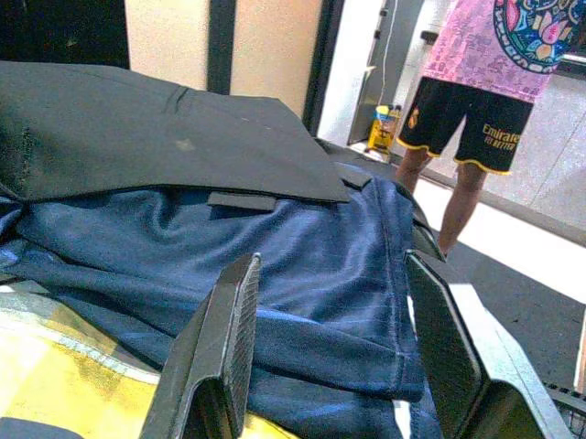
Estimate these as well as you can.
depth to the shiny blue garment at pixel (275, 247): 197 mm
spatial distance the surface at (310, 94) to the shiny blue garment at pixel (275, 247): 877 mm
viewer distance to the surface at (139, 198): 201 mm
